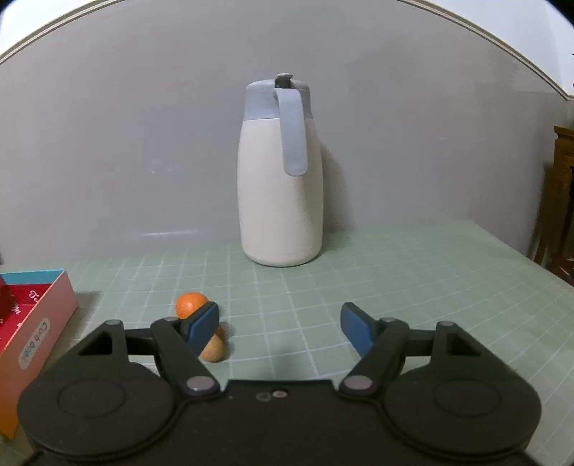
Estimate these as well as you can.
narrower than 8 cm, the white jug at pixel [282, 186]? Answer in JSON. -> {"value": false}
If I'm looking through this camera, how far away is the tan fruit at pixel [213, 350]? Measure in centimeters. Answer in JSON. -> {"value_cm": 21}
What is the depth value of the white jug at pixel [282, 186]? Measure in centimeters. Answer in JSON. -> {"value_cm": 33}
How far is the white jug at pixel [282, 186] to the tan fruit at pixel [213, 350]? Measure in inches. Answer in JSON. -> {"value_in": 8}
